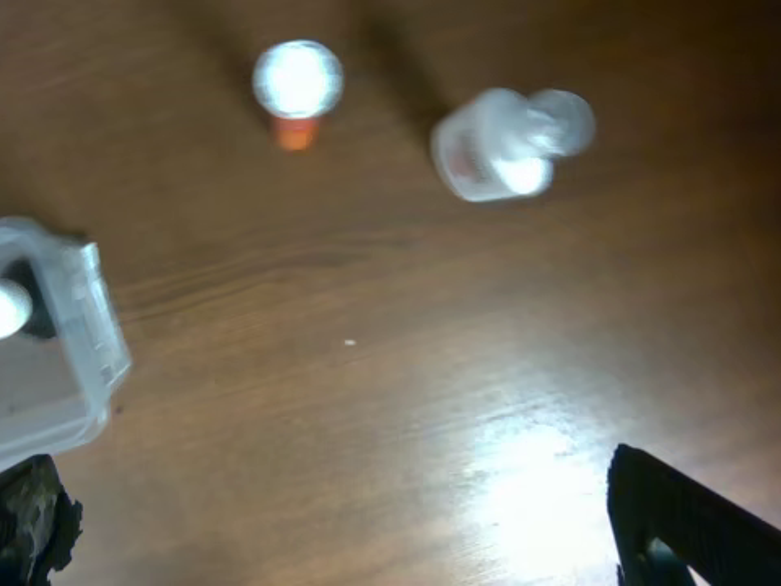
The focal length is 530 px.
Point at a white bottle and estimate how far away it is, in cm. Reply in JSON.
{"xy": [498, 140], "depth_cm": 28.8}
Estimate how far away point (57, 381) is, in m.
0.394
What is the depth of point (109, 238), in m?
0.383
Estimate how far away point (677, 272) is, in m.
0.410
